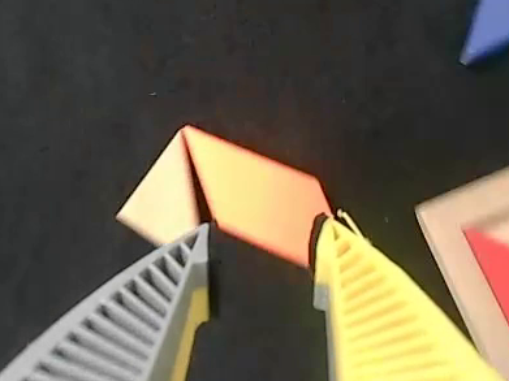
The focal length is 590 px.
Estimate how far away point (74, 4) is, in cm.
22.1
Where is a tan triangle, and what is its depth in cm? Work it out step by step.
Location: (160, 211)
Endpoints: (147, 173), (198, 210)
Apparent size = sqrt((198 - 147)**2 + (210 - 173)**2) = 63 px
Real size ~ 2.1 cm
Distance = focal length * real size / apparent size = 590 * 2.1 / 63 = 19.7 cm
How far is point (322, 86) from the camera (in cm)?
20.3
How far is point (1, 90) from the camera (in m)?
0.22
